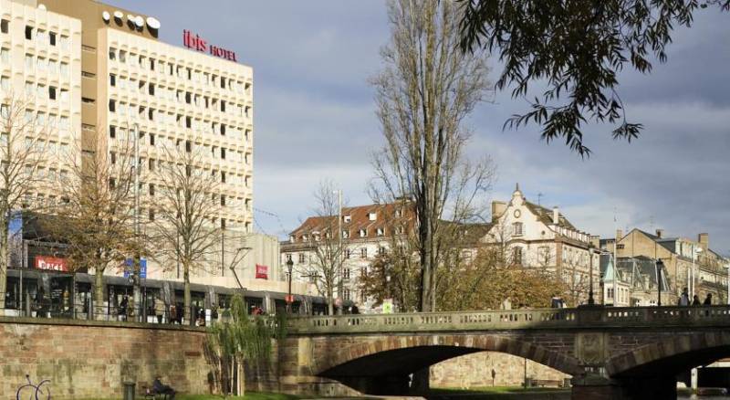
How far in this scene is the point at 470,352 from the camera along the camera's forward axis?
226ft

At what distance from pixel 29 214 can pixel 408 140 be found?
22105 mm

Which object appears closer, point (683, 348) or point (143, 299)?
point (683, 348)

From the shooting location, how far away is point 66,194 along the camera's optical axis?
3103 inches

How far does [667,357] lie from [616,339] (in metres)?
2.57

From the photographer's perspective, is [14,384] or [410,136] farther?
[410,136]

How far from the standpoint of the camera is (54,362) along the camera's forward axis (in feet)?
191

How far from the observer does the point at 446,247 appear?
241 feet

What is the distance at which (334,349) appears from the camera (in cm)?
6944

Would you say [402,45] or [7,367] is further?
[402,45]

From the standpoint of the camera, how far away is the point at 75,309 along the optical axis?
6369 cm

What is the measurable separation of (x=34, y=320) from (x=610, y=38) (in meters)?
41.7

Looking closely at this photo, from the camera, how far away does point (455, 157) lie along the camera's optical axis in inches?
2783

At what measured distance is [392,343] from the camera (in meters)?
67.2

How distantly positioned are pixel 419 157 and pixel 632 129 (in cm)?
4933

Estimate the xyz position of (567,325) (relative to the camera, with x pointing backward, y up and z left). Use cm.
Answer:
(-6272, -591, -952)

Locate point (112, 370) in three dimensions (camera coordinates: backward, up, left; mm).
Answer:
(-61500, -7861, 11655)

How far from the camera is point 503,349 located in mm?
64875

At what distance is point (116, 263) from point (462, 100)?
70.7 ft

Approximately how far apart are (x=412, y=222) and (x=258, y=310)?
10.5 metres

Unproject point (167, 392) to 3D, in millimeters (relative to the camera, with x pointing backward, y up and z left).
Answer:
(-59062, -8521, 8764)
